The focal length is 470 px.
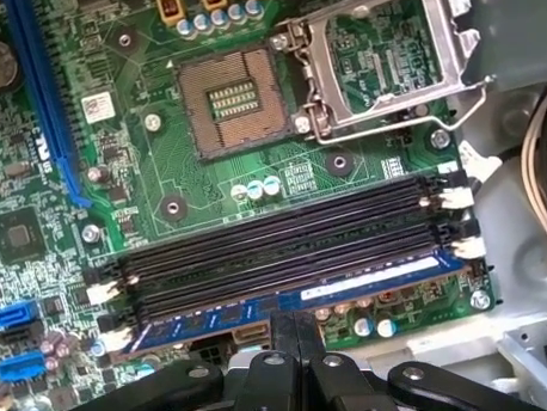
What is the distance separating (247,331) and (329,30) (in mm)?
132

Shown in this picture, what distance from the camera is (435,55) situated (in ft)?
0.606

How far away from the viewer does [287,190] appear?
8.08 inches

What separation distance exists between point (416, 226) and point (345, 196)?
0.032 metres

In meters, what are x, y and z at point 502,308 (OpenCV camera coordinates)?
(0.105, 0.047, 0.221)

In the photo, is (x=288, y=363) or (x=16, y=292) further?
(x=16, y=292)

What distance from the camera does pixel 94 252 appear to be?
211 mm

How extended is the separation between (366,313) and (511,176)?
0.292 ft

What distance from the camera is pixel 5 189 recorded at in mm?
208

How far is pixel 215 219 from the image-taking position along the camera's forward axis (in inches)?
8.16

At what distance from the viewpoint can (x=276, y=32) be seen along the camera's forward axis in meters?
0.196

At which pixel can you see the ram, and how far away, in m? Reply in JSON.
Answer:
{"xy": [289, 289], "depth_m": 0.200}

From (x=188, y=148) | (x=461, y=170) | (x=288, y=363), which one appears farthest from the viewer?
(x=188, y=148)

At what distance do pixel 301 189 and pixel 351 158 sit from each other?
25 millimetres

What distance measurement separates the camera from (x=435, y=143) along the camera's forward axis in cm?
19.9

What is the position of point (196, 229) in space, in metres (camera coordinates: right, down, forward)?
(-0.034, 0.011, 0.208)

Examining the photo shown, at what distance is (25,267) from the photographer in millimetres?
213

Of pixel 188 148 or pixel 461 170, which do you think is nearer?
pixel 461 170

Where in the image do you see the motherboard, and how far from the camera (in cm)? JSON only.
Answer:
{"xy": [153, 128], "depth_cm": 20.0}
